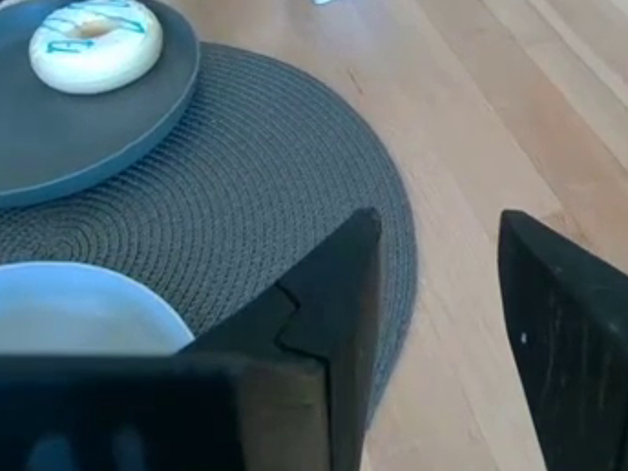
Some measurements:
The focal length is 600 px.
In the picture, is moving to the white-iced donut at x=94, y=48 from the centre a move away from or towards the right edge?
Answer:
away from
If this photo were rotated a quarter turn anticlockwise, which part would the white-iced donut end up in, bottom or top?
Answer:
bottom
